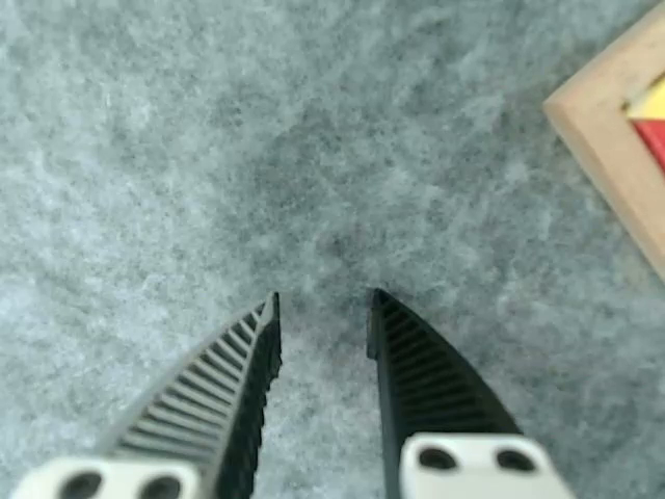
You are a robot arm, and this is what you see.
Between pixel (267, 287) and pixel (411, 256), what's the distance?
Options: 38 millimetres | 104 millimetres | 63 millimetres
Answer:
38 millimetres
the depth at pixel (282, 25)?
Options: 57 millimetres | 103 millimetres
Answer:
103 millimetres
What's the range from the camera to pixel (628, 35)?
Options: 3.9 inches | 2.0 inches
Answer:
3.9 inches
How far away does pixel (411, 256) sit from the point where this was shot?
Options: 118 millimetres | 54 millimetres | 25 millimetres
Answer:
118 millimetres
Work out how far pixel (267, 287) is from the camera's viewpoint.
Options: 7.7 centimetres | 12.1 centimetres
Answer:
12.1 centimetres
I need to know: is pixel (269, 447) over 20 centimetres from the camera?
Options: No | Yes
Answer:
No
